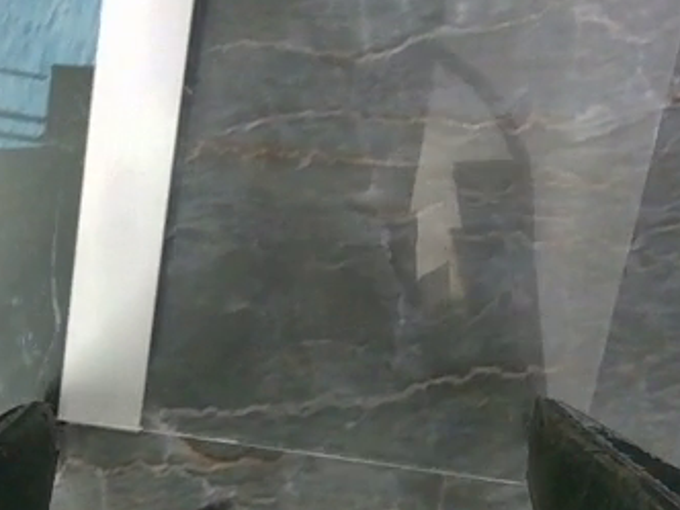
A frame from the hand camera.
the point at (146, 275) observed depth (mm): 146
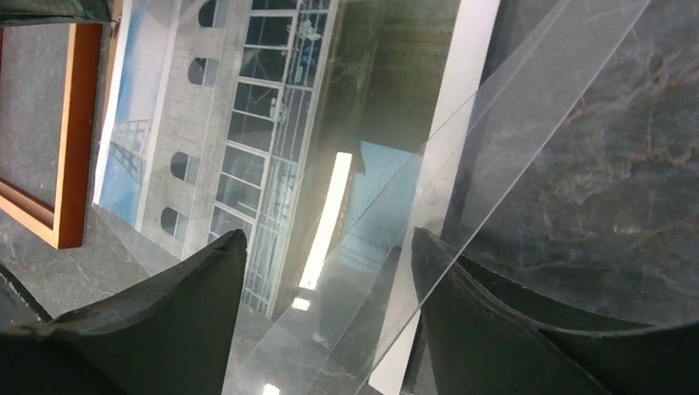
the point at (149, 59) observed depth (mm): 285
